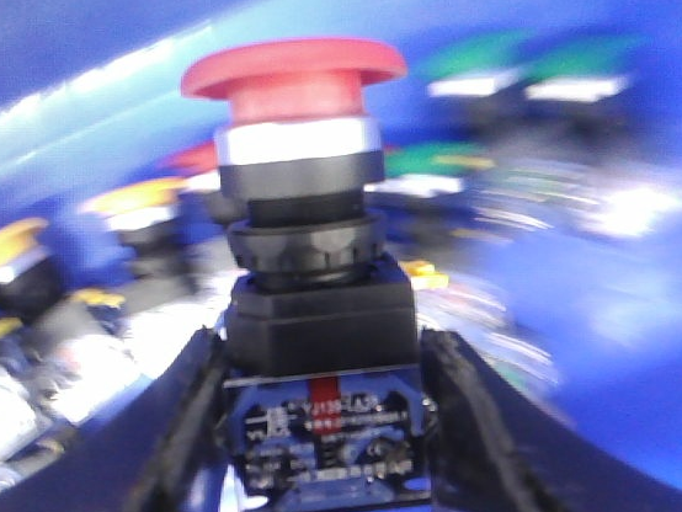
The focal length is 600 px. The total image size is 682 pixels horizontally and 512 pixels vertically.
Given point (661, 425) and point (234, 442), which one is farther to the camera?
point (661, 425)

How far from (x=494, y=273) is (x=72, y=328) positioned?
7.36 inches

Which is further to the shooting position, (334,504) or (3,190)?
(3,190)

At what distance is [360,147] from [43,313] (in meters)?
0.201

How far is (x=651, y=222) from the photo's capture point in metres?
0.256

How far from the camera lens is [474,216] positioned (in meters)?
0.261

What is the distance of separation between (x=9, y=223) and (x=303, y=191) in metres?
0.228

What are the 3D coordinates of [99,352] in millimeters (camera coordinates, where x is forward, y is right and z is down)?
(251, -101, 40)

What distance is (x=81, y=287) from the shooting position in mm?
272

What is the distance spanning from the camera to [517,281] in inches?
11.23

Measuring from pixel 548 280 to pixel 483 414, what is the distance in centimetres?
21.3

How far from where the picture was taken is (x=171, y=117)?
0.903 feet

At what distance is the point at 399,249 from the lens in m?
0.262

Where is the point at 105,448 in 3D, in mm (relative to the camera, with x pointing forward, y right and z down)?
(76, -30, 24)

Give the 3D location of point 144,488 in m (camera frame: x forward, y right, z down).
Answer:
(0.066, -0.021, 0.025)

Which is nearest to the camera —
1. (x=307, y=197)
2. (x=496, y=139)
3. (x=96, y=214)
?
(x=307, y=197)

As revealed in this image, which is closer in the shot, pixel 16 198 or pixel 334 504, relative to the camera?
pixel 334 504

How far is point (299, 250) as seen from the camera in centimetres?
9.9

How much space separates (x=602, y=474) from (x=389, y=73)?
0.221 ft

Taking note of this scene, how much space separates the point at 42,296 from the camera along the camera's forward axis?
25.4 centimetres

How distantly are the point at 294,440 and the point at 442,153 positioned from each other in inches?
6.86

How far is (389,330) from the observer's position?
10.4cm

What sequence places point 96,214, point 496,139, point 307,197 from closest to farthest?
1. point 307,197
2. point 496,139
3. point 96,214
